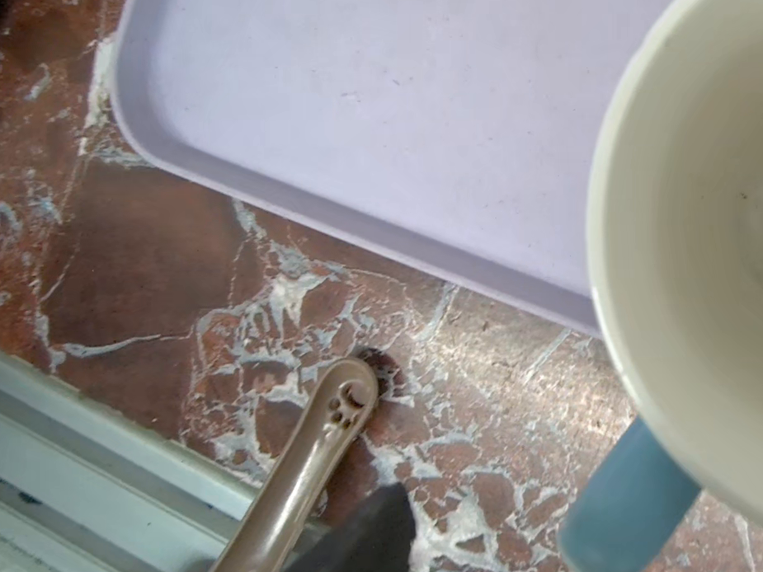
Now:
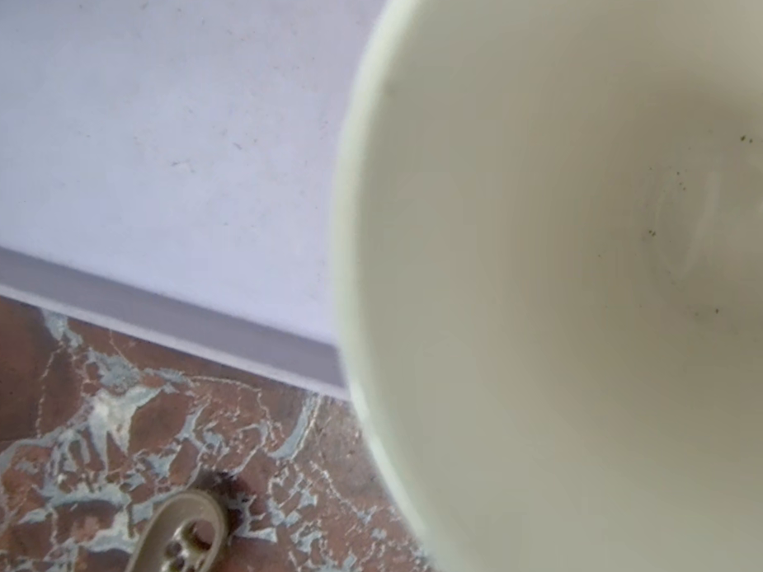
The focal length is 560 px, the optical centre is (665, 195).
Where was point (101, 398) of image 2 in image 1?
[279, 281]
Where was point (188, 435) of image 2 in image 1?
[347, 316]
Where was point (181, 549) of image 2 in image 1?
[340, 405]
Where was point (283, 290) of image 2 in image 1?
[429, 203]
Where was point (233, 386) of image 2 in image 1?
[383, 280]
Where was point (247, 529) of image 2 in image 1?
[391, 395]
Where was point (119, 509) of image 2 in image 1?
[291, 370]
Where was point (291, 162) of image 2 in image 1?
[440, 99]
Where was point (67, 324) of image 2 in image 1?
[254, 219]
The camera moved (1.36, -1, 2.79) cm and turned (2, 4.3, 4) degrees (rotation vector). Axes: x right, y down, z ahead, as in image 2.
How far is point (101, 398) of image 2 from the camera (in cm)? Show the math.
In image 1: (279, 281)
Lens distortion: small, but non-square pixels can throw off triangulation
Estimated depth: about 16.8 cm
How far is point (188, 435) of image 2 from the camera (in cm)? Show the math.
In image 1: (347, 316)
Lens distortion: small, but non-square pixels can throw off triangulation
Estimated depth: about 16.5 cm
